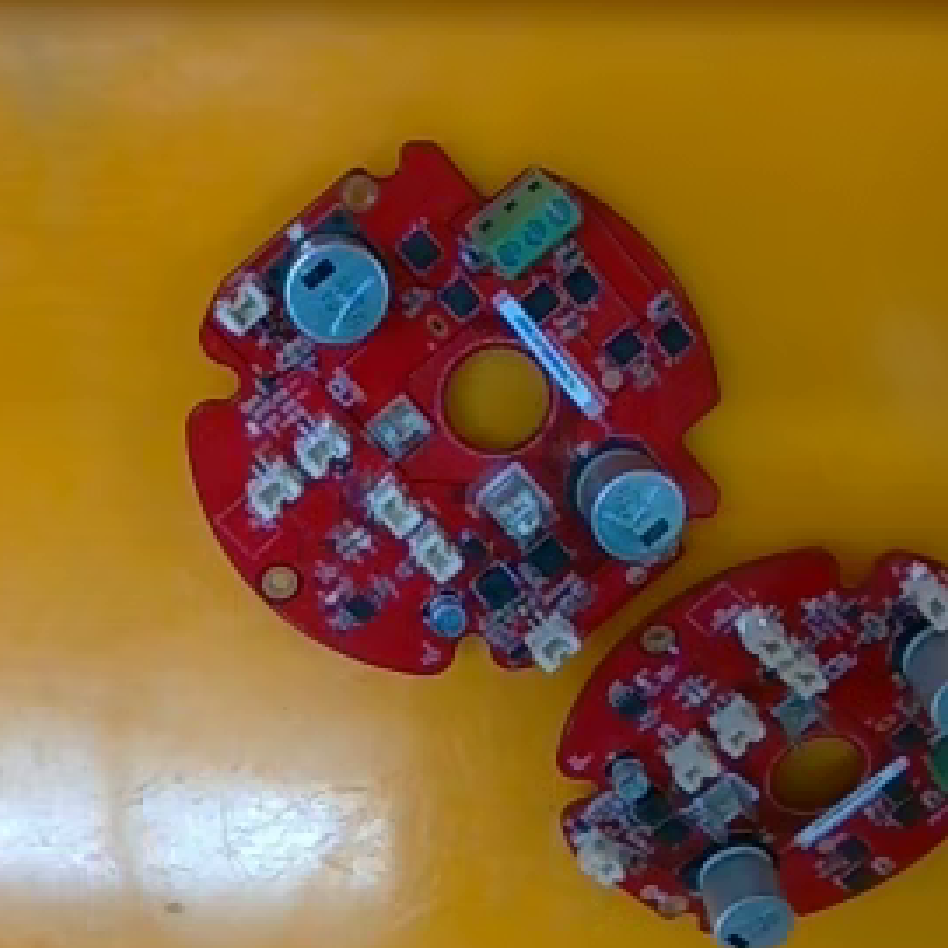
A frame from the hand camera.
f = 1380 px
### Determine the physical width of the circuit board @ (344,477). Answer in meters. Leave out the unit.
0.090

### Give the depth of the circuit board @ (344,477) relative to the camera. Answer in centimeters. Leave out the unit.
23.8

